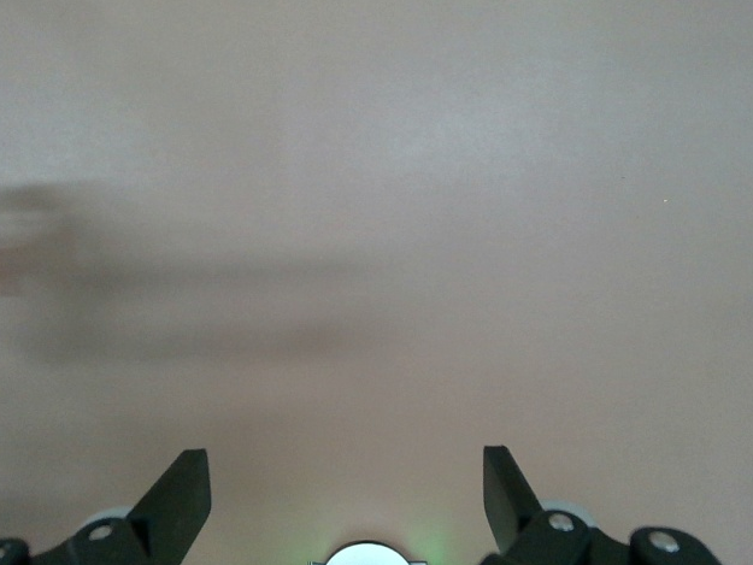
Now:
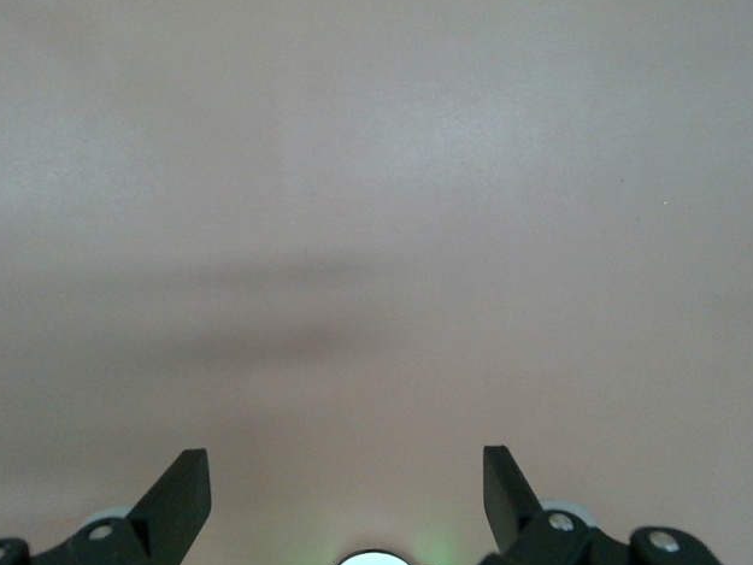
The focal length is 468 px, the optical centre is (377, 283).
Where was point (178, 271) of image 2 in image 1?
[178, 260]
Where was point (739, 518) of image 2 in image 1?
[731, 516]
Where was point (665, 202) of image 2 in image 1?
[665, 200]
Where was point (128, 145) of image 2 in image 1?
[130, 132]
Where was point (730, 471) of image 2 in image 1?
[724, 469]
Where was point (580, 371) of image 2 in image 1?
[577, 367]
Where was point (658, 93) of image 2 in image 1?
[660, 90]
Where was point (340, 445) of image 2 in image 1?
[336, 436]
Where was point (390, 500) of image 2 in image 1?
[386, 492]
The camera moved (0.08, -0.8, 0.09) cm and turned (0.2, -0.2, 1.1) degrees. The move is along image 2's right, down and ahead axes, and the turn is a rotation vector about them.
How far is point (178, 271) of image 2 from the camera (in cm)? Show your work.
Same point in image 1: (178, 260)
Lens distortion: small
Without the rotation = (178, 260) rotated by (-0.2, 0.2, -1.1) degrees = (180, 265)
Shift in y = 265 - 271 = -6 px, too small to triangulate
Estimated depth ≈ 63.3 cm
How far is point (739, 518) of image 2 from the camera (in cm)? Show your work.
Same point in image 1: (731, 516)
Lens distortion: small
Without the rotation = (731, 516) rotated by (-0.2, 0.2, -1.1) degrees = (739, 512)
Shift in y = 512 - 518 = -6 px, too small to triangulate
Estimated depth ≈ 70.1 cm
